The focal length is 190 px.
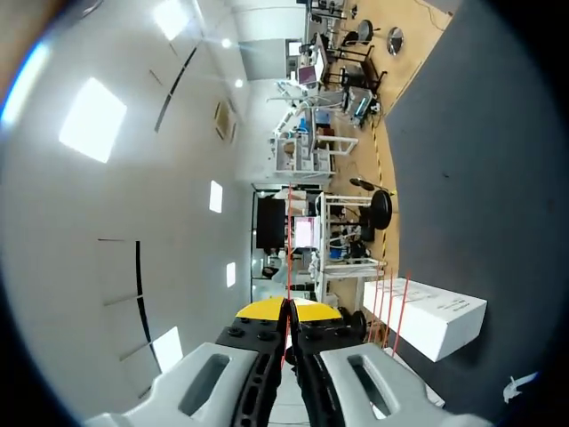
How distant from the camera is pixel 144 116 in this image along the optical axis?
1337mm

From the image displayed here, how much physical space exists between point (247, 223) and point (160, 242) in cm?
389.6

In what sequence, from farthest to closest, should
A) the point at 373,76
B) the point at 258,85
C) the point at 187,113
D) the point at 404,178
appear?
the point at 258,85 → the point at 187,113 → the point at 373,76 → the point at 404,178

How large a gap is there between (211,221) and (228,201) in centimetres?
100.2

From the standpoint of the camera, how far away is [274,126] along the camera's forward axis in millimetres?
4759

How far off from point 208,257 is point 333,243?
92.98 inches

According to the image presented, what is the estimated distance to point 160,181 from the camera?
185.0 centimetres

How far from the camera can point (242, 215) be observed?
5.554 metres

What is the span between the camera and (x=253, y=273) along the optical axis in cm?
602.4

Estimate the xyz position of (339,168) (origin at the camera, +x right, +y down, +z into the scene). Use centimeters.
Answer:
(111.4, -108.6, 397.3)

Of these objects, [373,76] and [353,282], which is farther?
[353,282]

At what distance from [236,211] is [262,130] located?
2.363m

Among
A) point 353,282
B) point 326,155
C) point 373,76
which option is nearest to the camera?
point 373,76

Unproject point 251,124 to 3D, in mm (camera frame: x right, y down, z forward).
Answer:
(-1077, -2626, 4799)

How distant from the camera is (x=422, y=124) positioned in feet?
0.991

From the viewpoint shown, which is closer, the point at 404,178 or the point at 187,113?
the point at 404,178

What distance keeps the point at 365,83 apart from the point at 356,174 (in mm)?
1507

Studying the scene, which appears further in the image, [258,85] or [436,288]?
[258,85]

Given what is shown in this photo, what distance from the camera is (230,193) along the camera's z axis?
4.520 metres

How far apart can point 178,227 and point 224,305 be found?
258.9 cm

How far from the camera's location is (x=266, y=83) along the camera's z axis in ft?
15.876

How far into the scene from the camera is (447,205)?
257mm

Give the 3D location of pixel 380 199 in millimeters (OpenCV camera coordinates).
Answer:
(710, -137, 1324)
